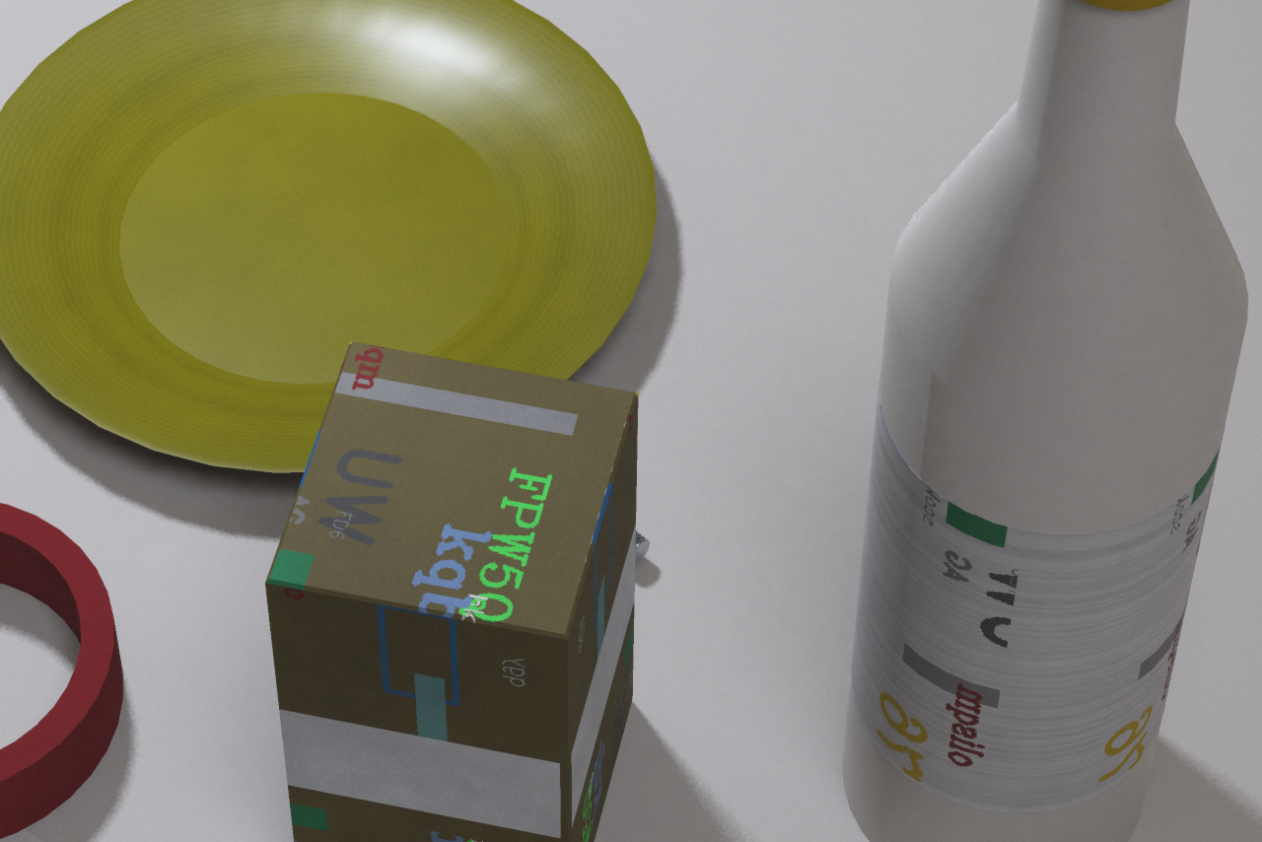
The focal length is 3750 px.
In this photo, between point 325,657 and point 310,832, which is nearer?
point 325,657

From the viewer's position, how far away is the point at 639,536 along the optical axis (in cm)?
97.5

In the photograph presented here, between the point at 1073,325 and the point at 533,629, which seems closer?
the point at 1073,325

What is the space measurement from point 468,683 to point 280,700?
0.050 m

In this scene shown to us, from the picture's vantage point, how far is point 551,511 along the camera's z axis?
32.80 inches

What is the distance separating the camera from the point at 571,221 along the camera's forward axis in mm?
1039

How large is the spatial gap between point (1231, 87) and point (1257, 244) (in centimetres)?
6.1

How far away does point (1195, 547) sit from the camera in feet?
2.751

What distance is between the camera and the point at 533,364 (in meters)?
1.002

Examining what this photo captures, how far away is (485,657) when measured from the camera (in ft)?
2.705

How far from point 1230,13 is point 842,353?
17.8cm

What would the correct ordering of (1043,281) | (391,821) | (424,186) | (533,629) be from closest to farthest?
(1043,281) → (533,629) → (391,821) → (424,186)

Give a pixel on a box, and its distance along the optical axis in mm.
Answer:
[456, 604], 817 mm

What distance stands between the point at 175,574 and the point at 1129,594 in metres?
0.274

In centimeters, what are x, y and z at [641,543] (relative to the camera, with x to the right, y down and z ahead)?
(0.3, 3.2, 97.1)

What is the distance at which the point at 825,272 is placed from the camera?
3.422 ft

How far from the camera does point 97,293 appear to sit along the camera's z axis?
1025 millimetres

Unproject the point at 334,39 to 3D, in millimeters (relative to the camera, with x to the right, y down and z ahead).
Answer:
(-86, -110, 1083)
